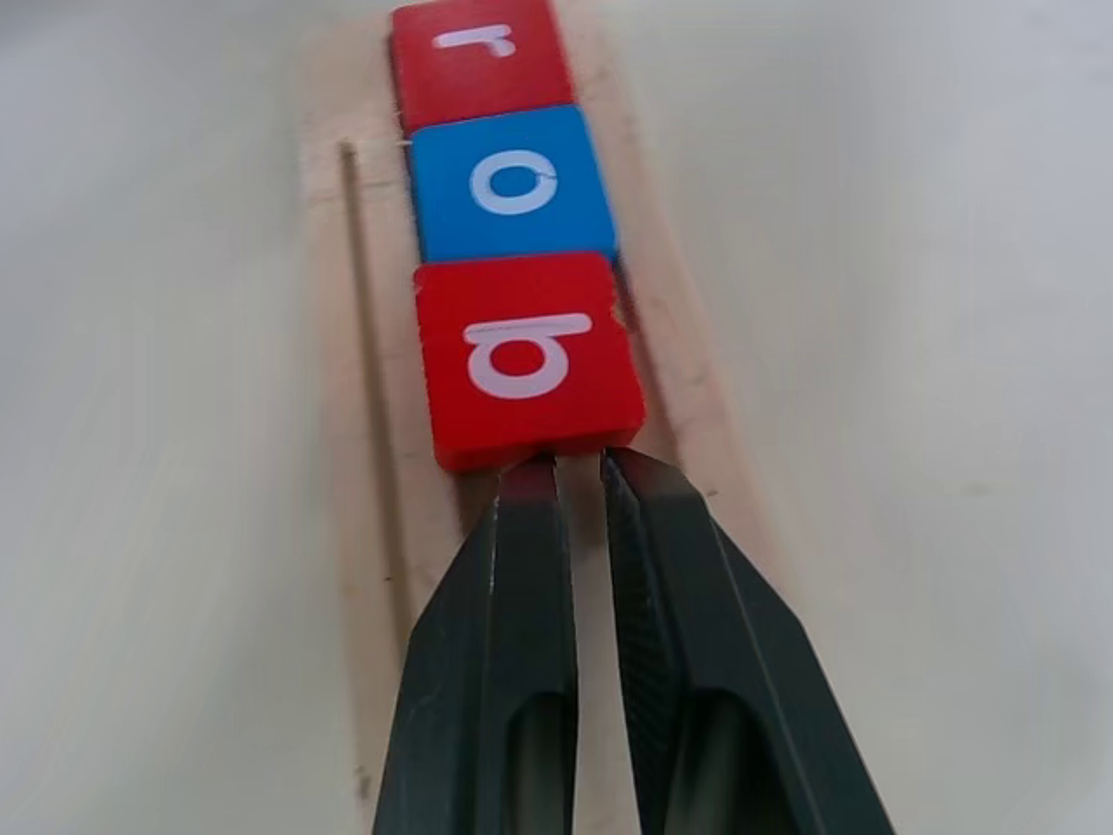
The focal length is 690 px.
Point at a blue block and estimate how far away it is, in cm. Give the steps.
Location: (508, 183)
Endpoints: (417, 206), (601, 180)
Size in the image = sqrt((601 - 417)^2 + (206 - 180)^2) = 186 px
Physical size ≈ 3.1 cm
Distance from the camera = focal length * physical size / size in the image = 690 * 3.1 / 186 = 11.5 cm
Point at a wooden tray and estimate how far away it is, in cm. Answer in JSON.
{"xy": [404, 512], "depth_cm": 10.0}
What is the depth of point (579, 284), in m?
0.105
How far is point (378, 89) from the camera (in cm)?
13.0
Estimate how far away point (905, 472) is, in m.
0.114
